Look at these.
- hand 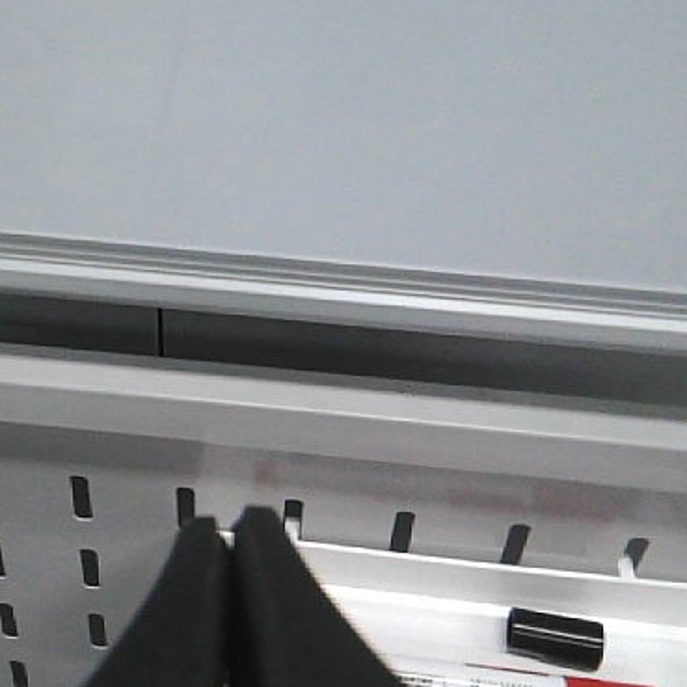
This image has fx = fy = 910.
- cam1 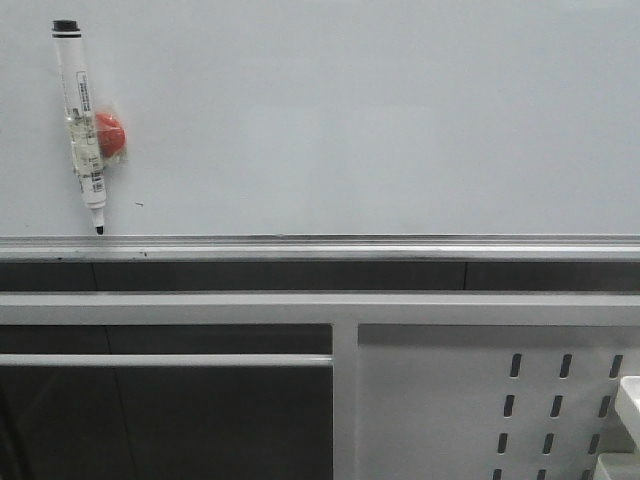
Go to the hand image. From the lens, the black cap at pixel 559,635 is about 338mm away.
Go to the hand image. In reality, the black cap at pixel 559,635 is 17mm wide.
